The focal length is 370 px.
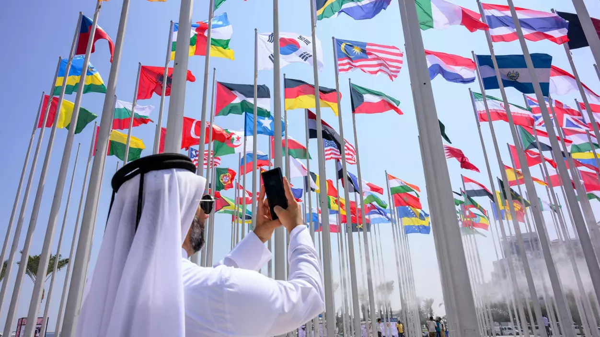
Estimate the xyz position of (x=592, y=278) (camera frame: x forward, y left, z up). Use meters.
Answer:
(7.52, -5.95, -2.24)

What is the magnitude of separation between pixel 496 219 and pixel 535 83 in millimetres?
18966

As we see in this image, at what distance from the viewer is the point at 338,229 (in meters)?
20.0

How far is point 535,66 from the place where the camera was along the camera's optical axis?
998cm

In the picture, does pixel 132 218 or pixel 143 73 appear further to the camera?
pixel 143 73

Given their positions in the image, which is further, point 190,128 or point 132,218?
point 190,128

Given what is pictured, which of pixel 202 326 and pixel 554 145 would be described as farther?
pixel 554 145

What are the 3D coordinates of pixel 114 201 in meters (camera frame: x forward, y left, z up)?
(1.71, 0.86, -0.15)

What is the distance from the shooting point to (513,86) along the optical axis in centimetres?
1101

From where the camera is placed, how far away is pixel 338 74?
424 inches

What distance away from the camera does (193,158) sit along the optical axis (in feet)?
46.2

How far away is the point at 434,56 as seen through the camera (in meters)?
10.8

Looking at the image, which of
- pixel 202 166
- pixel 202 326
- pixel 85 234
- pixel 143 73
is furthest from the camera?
pixel 143 73

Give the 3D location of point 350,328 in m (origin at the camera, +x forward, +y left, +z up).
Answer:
(26.50, -3.63, -11.47)

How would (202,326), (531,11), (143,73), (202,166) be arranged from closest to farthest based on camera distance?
1. (202,326)
2. (202,166)
3. (531,11)
4. (143,73)

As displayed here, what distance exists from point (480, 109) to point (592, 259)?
7.46 m

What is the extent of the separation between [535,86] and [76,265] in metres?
9.33

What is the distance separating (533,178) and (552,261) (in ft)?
36.1

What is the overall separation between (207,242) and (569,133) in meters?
15.1

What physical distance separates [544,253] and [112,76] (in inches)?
421

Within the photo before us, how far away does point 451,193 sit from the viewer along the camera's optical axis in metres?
3.78

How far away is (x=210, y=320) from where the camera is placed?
4.62 feet

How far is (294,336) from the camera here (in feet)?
61.3
